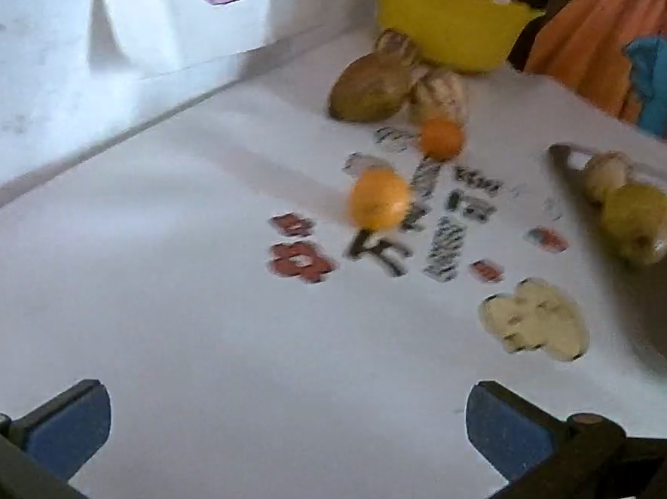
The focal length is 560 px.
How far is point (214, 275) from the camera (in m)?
0.24
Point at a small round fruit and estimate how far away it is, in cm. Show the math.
Pixel: (381, 195)
Edge pixels: (371, 230), (388, 169)
Apparent size = √((388 - 371)² + (230 - 169)²) = 63 px
Actual size ≈ 3.4 cm
Depth = focal length · actual size / apparent size = 560 · 3.4 / 63 = 30.2 cm
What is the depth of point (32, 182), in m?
0.27
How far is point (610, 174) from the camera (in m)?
0.39
